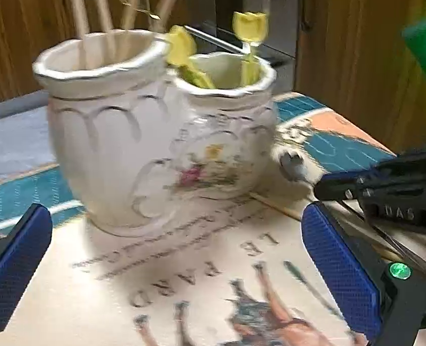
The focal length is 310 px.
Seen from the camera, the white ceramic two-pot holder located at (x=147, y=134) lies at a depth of 17.2 centimeters.
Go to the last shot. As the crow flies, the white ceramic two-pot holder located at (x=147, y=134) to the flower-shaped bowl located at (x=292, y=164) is 12.7 centimeters.
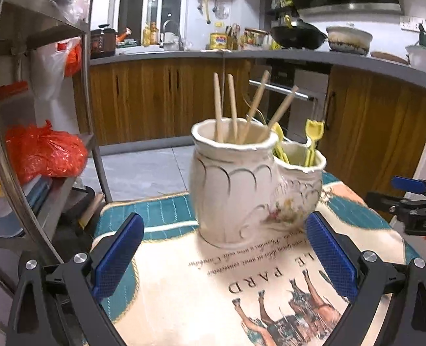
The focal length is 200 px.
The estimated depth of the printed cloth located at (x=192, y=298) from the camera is 17.2 centimeters.
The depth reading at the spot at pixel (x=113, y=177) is 128.2 centimeters.
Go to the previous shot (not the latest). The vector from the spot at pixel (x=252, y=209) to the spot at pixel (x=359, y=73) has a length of 48.6 centimeters.
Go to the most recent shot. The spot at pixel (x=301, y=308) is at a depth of 15.5 centimeters.
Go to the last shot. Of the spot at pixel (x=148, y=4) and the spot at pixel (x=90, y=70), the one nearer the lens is the spot at pixel (x=90, y=70).
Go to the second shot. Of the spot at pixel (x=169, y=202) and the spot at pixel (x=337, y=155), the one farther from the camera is the spot at pixel (x=337, y=155).
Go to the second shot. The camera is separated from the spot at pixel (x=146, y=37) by 160.3 centimeters.
